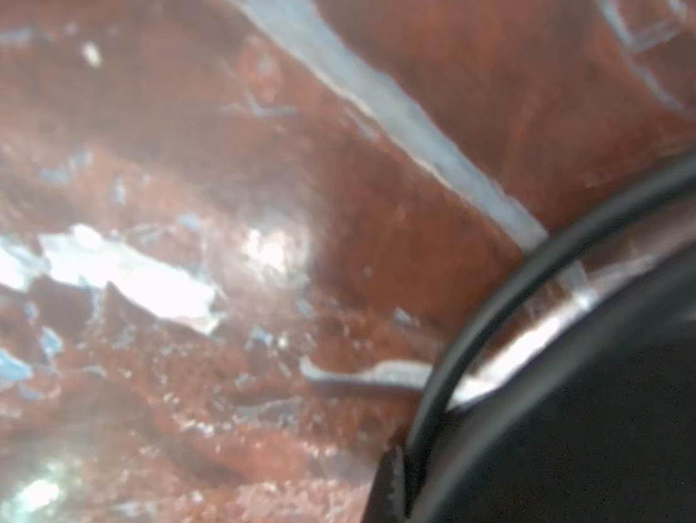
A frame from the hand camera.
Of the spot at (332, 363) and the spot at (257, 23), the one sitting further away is the spot at (332, 363).
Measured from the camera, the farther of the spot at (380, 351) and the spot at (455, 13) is the spot at (380, 351).
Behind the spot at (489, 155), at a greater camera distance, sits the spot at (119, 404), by 36 millimetres.
